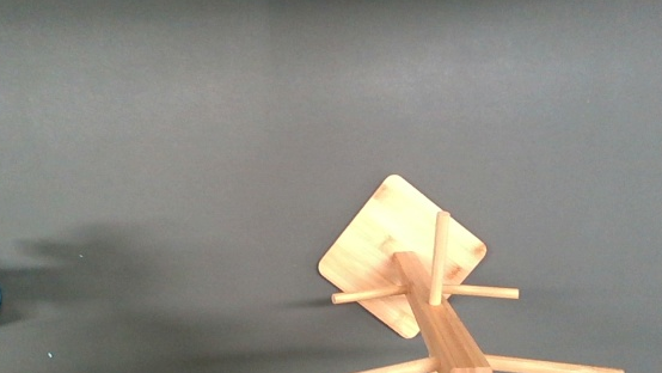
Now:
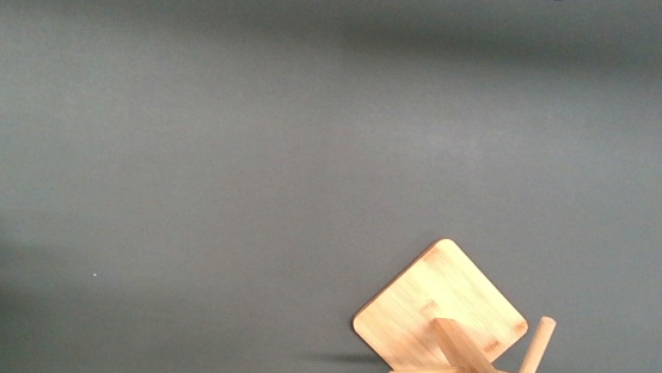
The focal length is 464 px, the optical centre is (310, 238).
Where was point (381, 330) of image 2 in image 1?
[346, 271]
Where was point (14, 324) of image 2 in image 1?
[19, 310]
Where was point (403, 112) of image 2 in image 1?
[334, 61]
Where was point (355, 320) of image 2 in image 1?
[320, 265]
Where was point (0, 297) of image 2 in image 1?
[3, 287]
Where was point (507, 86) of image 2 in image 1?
[430, 19]
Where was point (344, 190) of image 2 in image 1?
[291, 144]
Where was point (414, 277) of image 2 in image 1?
[368, 216]
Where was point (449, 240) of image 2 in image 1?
[397, 176]
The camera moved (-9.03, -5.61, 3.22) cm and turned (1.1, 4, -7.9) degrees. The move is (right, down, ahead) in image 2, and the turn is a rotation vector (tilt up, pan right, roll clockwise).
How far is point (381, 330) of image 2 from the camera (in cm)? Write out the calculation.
Match in image 1: (346, 271)
Lens distortion: small
With the camera's turn undone = (346, 271) rotated by (-1.1, -4, 7.9) degrees = (308, 282)
Parallax in x = 308 - 381 = -73 px
Pixels from centre = 308 - 310 = -2 px
Depth = (focal length × move right - pixels from centre × move ahead) / parallax = (464 × (-9.03) - (-2) × 3.22) / (-73) = (-4189.92 - (-6.44)) / (-73) = -4183.48 / (-73) = 57.3 cm
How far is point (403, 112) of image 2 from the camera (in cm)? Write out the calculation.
Match in image 1: (334, 61)
Lens distortion: small
With the camera's turn undone = (334, 61) rotated by (-1.1, -4, 7.9) degrees = (325, 74)
Parallax in x = 325 - 403 = -78 px
Pixels from centre = 325 - 310 = 15 px
Depth = (focal length × move right - pixels from centre × move ahead) / parallax = (464 × (-9.03) - 15 × 3.22) / (-78) = (-4189.92 - 48.3) / (-78) = -4238.22 / (-78) = 54.3 cm
